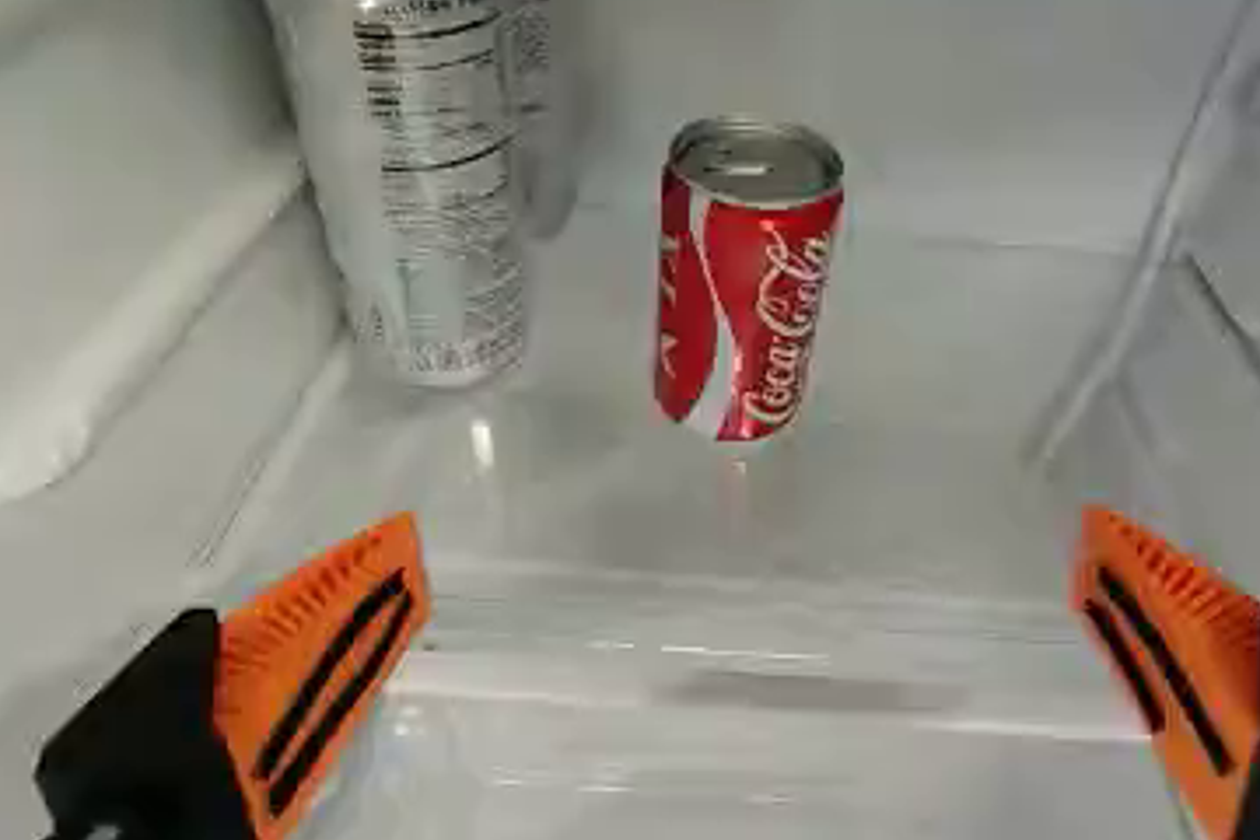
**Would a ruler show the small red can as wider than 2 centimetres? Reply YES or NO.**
YES.

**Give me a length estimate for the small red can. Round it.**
11 centimetres.

